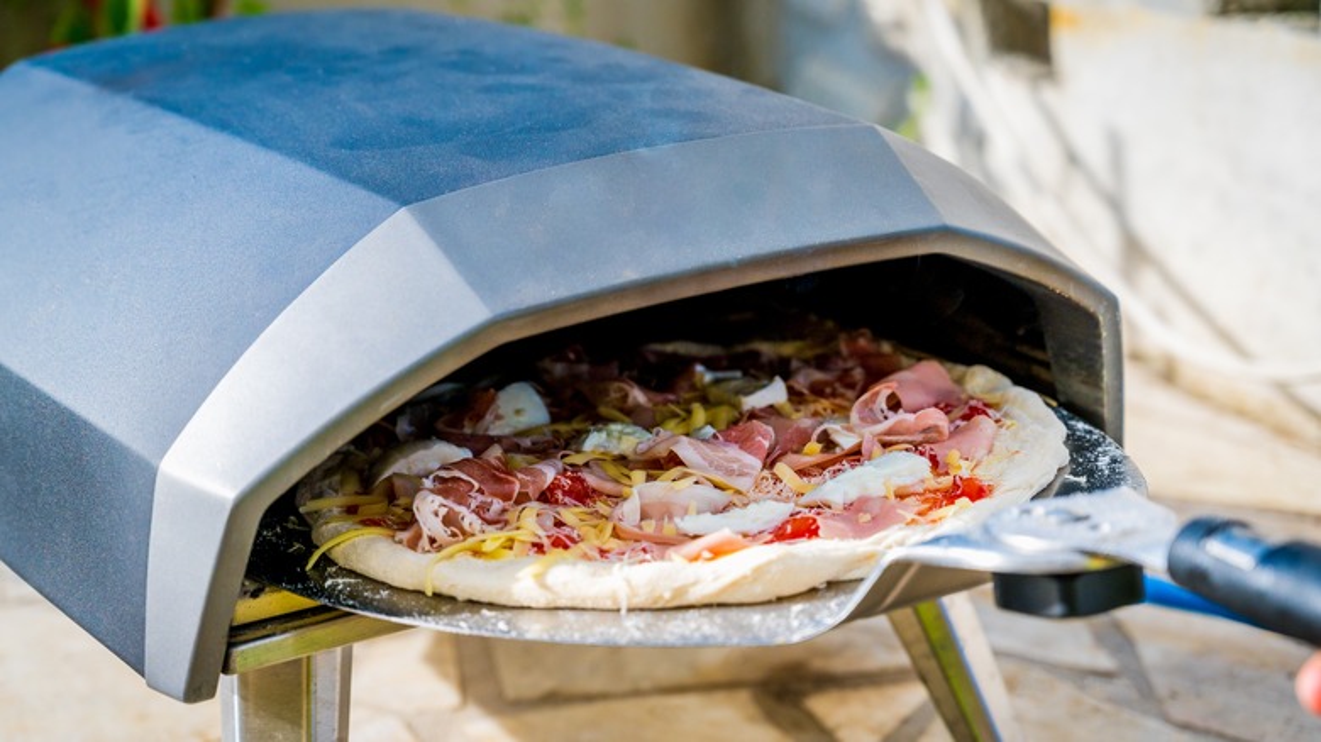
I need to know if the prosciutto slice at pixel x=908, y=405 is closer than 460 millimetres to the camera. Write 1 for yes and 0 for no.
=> 0
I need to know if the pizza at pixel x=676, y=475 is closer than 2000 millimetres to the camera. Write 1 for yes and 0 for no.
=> 1
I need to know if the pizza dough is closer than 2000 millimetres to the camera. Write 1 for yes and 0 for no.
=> 1
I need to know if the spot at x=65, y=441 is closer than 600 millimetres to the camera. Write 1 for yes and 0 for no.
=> 0
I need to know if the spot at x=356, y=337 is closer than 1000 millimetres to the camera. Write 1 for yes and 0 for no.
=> 1
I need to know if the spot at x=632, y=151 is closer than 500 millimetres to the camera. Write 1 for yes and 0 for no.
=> 0
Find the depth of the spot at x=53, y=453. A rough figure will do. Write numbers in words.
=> eight hundred ninety millimetres
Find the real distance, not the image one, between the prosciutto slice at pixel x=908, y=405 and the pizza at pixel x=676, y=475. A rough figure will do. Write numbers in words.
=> one hundred twenty-two millimetres
